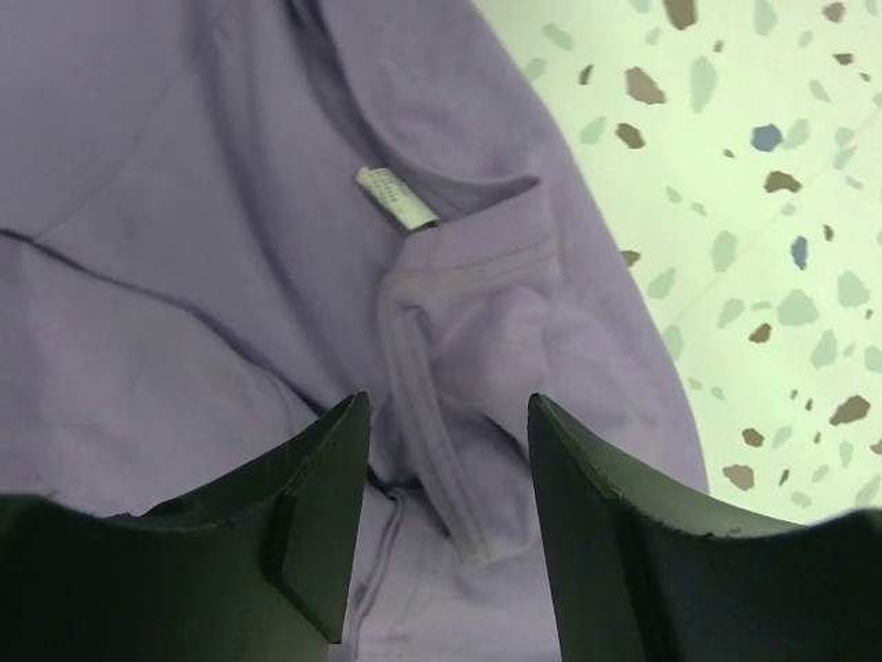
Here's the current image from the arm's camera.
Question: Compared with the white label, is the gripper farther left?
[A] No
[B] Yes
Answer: A

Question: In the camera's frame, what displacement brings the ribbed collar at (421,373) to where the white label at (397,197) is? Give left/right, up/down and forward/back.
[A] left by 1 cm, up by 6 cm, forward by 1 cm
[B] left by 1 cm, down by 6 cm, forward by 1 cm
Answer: A

